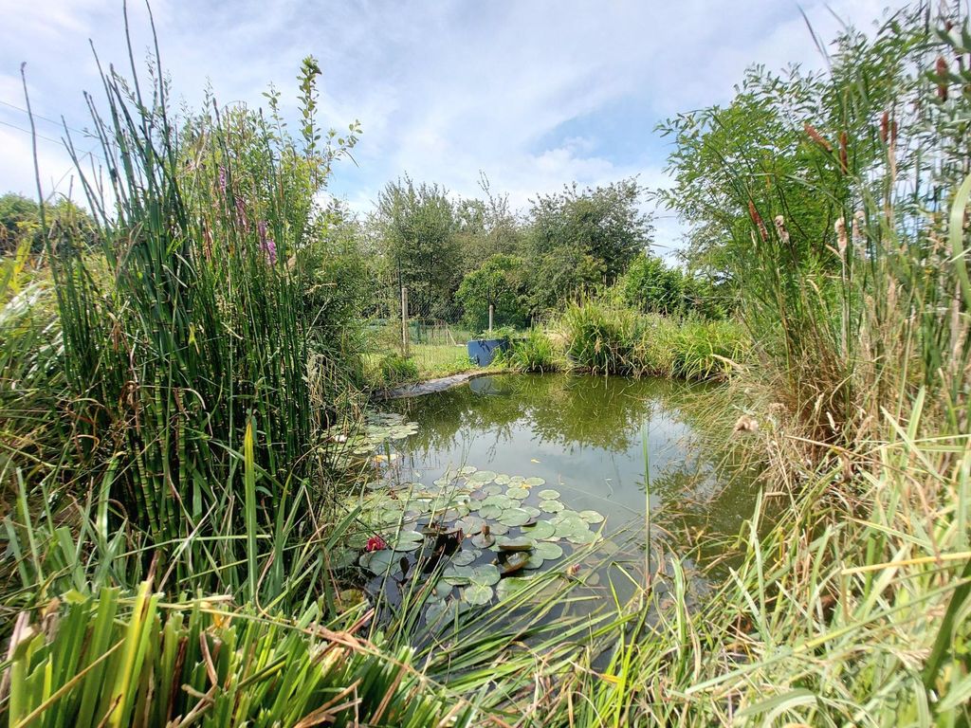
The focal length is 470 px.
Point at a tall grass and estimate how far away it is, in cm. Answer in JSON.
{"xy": [195, 326], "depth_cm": 163.6}
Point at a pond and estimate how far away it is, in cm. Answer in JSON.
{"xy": [551, 484], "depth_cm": 309.0}
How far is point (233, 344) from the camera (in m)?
1.74
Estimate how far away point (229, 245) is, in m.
1.75
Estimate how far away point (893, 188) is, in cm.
162.7
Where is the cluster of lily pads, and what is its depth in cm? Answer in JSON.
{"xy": [471, 532], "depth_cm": 249.9}
